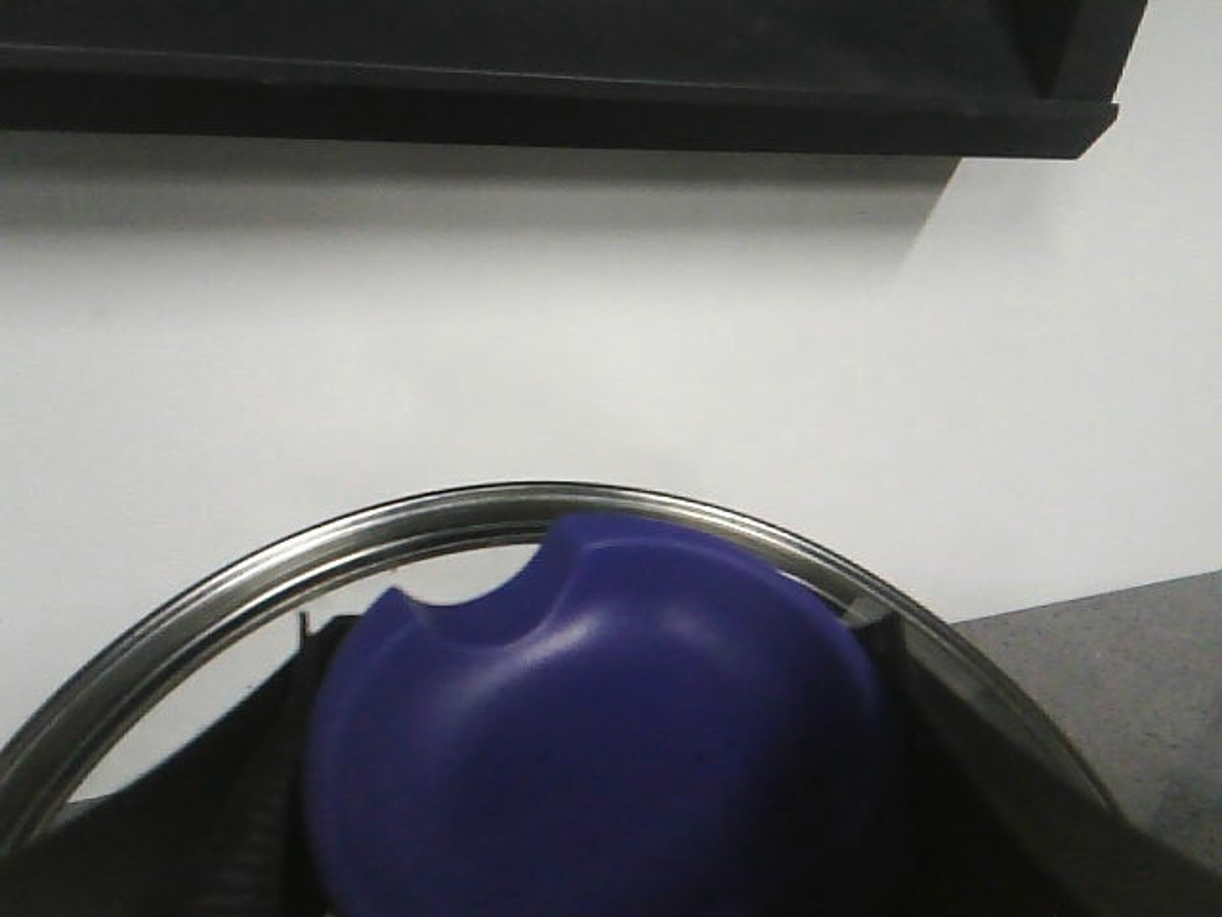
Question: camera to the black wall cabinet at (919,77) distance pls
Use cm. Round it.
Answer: 36 cm

